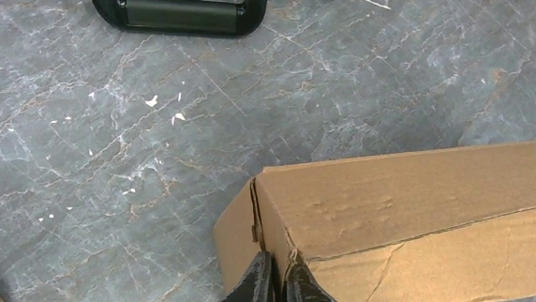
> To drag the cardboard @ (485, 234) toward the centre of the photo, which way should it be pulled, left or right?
left
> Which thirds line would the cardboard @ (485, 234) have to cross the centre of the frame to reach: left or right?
left
